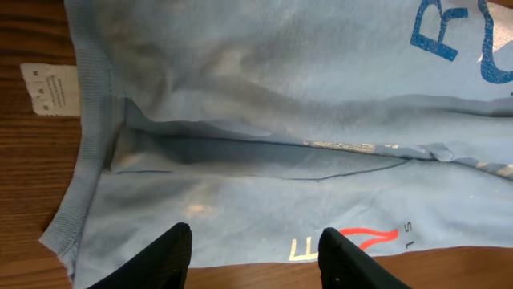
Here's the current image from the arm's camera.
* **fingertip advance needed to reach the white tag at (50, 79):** 5.7 cm
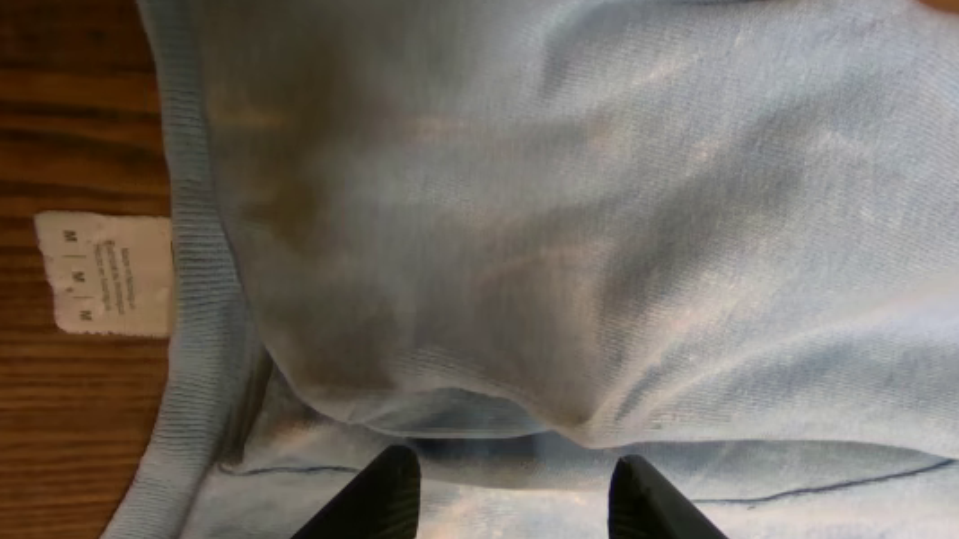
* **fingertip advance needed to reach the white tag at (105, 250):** 3.4 cm
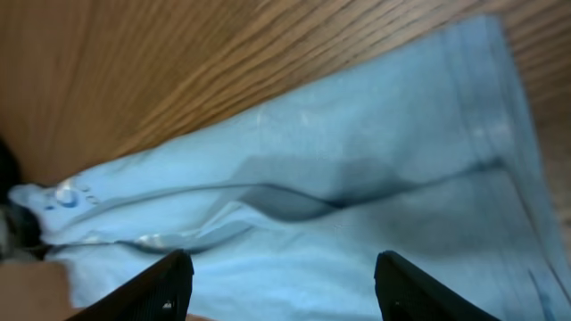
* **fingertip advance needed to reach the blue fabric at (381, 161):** 8.1 cm
